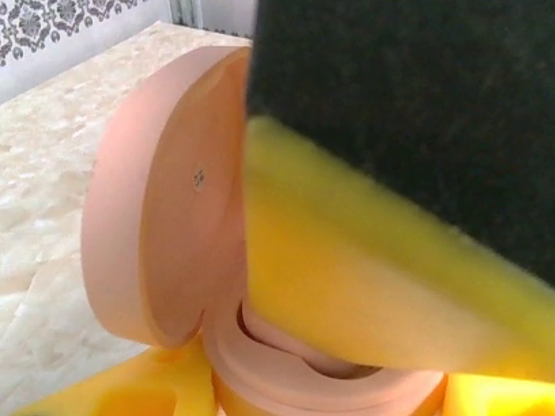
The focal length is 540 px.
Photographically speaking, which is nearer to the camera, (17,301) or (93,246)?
(93,246)

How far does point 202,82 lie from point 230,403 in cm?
4.4

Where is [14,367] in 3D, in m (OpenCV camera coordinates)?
(-0.173, 0.105, 0.376)

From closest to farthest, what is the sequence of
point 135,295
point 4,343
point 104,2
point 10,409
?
point 135,295
point 10,409
point 4,343
point 104,2

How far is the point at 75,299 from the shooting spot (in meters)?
0.42

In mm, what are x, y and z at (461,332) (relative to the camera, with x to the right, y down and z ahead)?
(15, 10, 42)

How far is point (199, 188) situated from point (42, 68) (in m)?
0.72

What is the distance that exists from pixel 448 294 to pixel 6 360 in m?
0.40

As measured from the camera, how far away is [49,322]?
0.40 metres

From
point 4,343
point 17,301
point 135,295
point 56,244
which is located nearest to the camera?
point 135,295

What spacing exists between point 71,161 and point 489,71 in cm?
57.6

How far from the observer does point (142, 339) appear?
7.3 cm

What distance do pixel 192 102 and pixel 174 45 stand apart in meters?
0.76

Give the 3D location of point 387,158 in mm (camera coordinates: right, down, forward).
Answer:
(7, -3, 34)

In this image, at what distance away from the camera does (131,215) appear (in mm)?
63

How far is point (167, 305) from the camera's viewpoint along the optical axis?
0.242ft

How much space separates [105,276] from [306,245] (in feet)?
0.11

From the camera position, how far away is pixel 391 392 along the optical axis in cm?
7.0

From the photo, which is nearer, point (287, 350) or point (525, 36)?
point (525, 36)

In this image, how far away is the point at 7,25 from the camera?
0.66 metres

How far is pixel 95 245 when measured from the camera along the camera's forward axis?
0.215 feet

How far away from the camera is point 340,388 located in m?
0.07

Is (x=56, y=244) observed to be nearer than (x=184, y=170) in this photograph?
No
